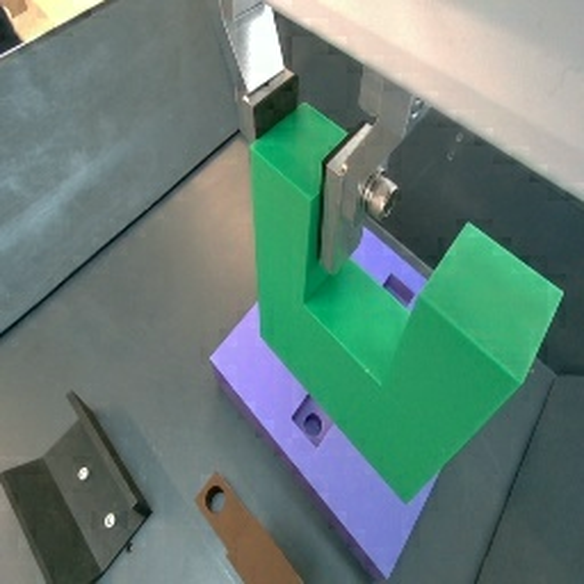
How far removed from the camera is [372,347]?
0.483ft

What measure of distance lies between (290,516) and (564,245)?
0.366 metres

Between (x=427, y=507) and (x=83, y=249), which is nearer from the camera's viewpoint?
(x=427, y=507)

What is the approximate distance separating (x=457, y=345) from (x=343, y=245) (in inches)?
1.95

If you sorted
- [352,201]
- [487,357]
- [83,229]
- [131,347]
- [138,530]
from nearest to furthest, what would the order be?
[487,357]
[352,201]
[138,530]
[131,347]
[83,229]

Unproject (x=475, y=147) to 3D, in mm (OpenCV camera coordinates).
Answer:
(220, -126, 409)

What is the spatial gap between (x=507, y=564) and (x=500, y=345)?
1.110 ft

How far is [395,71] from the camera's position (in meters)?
0.073

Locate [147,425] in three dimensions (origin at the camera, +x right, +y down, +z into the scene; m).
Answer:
(-0.159, 0.115, 0.406)

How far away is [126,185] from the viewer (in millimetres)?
520

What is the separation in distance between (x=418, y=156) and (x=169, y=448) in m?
0.406

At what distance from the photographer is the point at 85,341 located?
449 mm

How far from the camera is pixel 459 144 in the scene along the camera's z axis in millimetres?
420

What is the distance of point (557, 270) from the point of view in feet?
1.297

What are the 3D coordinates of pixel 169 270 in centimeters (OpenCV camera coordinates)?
(-16.1, -2.2, 49.6)

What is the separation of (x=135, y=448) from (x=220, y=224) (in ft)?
0.839

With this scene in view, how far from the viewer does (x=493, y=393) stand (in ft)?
0.324

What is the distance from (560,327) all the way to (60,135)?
65.7cm

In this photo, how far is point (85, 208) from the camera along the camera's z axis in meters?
0.493

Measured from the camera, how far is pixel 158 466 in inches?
15.28

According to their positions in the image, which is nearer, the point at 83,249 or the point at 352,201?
the point at 352,201

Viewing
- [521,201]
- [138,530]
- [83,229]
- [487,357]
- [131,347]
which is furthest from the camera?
[83,229]

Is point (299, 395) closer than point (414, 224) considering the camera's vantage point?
Yes
